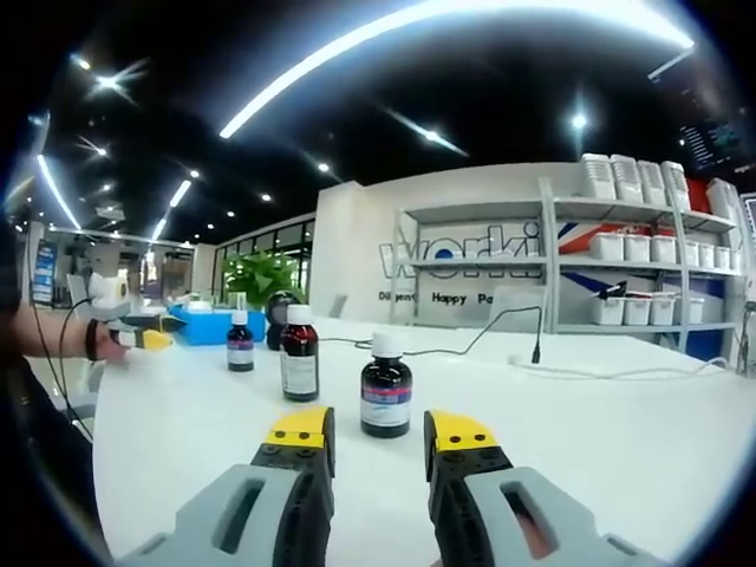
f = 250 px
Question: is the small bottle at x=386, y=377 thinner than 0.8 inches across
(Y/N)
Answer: N

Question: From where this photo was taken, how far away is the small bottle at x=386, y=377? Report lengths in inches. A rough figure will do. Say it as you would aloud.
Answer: Eight inches

